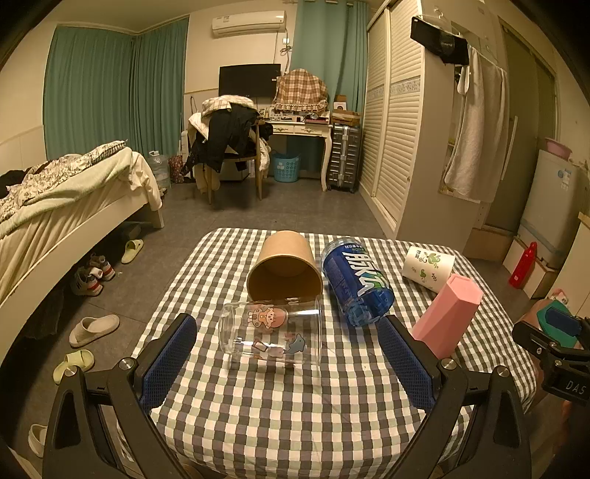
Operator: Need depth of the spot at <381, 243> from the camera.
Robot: 44.5 cm
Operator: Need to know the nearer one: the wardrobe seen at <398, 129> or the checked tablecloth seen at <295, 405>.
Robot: the checked tablecloth
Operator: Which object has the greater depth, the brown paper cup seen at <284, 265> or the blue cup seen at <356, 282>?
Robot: the brown paper cup
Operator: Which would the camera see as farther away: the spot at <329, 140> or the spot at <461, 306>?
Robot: the spot at <329, 140>
